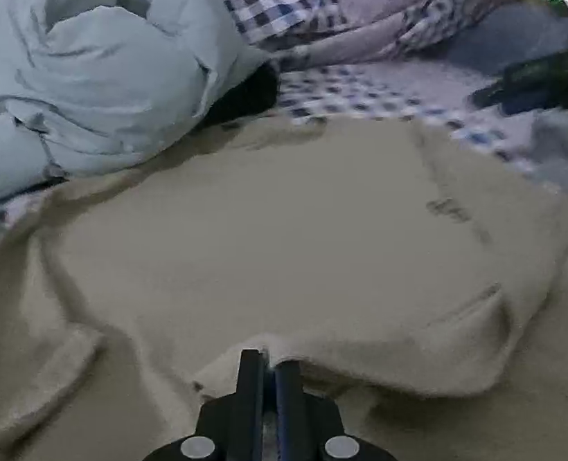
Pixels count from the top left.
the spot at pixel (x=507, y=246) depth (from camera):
31.3 centimetres.
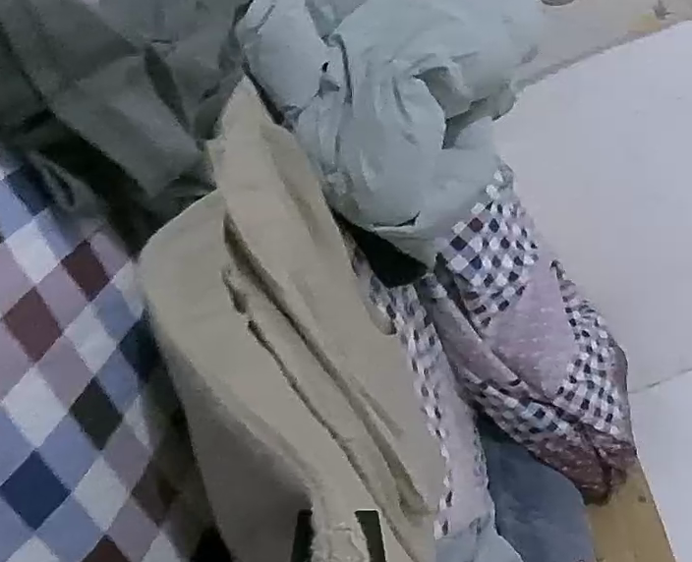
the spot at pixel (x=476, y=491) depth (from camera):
102.9 centimetres.
